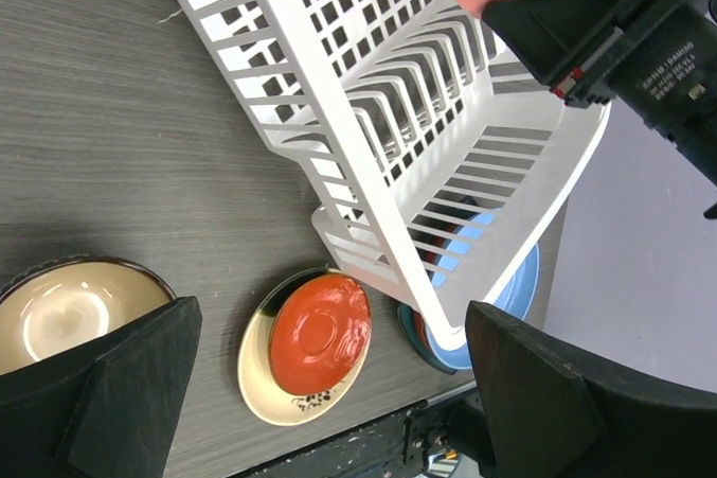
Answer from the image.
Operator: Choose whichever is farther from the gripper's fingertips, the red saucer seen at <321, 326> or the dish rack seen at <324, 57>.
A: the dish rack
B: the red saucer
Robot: B
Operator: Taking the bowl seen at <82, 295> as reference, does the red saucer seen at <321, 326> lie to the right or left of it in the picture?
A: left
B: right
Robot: B
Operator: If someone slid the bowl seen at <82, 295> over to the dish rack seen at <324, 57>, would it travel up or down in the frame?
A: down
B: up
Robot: B
